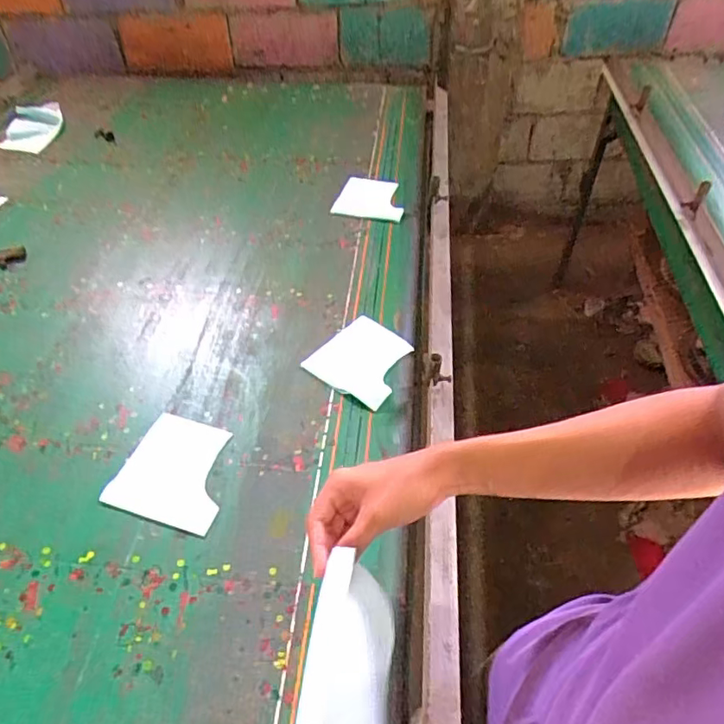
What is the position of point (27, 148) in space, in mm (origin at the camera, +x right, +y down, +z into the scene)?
(-981, -626, 1612)

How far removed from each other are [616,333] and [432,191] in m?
1.473

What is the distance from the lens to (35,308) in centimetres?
103.4

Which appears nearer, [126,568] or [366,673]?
[366,673]

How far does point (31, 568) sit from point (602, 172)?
252.8 centimetres

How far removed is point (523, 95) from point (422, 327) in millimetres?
1735

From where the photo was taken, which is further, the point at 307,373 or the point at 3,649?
the point at 307,373

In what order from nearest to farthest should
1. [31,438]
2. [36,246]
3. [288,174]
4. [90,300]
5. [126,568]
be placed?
[126,568]
[31,438]
[90,300]
[36,246]
[288,174]

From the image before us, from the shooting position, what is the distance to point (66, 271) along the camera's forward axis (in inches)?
43.68

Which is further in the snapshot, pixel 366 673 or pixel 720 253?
pixel 720 253

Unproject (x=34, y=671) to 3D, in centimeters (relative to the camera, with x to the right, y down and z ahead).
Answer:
(-35.6, 33.7, 59.9)

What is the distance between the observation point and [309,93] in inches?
66.09

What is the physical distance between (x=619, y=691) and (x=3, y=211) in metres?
1.564

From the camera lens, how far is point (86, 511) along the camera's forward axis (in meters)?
0.724

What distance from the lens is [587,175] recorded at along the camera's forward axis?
241.1 centimetres

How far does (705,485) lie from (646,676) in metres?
0.220

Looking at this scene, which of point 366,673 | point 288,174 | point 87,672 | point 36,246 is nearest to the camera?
point 366,673

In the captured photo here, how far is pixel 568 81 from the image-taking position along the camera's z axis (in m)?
2.386

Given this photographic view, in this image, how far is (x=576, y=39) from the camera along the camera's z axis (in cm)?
228.7

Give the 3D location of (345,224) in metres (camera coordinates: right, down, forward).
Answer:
(-0.037, -0.301, 1.200)

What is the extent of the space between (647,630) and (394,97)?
176.3 cm

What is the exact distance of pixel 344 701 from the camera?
437mm

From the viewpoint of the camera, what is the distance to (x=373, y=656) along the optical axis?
46.5cm
